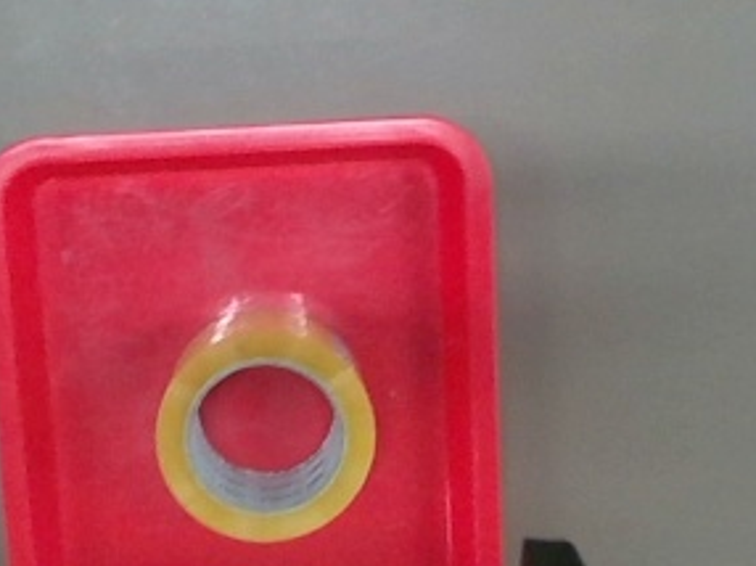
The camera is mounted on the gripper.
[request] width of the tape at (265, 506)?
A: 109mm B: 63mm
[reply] A
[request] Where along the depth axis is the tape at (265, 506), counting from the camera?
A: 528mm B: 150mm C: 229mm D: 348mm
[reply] A
